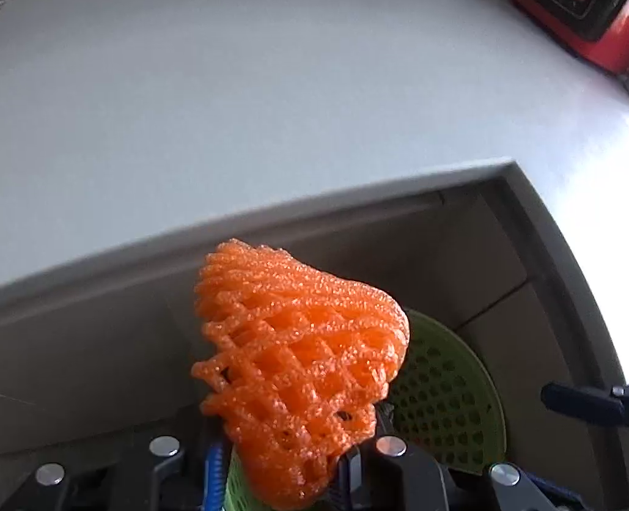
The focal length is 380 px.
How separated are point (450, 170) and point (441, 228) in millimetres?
107

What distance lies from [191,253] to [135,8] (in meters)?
0.27

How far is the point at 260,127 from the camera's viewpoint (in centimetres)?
20.5

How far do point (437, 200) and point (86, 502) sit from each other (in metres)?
0.27

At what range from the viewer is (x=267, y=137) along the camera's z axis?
0.20 meters

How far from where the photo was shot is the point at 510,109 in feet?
0.89

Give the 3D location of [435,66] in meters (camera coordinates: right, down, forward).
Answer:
(0.104, -0.160, 0.278)

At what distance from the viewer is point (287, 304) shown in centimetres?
9.9

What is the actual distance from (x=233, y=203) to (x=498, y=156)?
0.597ft

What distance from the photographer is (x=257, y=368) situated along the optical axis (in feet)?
0.29

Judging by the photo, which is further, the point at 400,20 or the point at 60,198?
the point at 400,20

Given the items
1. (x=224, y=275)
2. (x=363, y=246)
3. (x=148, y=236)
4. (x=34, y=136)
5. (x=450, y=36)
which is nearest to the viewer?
(x=224, y=275)

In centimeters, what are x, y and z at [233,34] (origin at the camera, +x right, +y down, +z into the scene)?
(-5.9, -17.6, 25.5)

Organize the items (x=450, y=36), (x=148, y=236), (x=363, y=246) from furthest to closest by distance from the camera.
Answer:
(x=450, y=36) → (x=363, y=246) → (x=148, y=236)

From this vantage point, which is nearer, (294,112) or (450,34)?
(294,112)

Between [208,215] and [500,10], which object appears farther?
[500,10]

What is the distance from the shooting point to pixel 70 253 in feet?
0.49

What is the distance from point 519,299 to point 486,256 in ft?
0.16

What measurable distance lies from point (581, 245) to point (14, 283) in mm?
338

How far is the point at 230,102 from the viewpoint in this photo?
21.3 centimetres

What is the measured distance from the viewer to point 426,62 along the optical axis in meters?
0.28

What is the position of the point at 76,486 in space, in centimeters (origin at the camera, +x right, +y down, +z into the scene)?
(-5.0, 4.9, 5.7)

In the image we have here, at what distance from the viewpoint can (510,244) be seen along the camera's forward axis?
269 mm
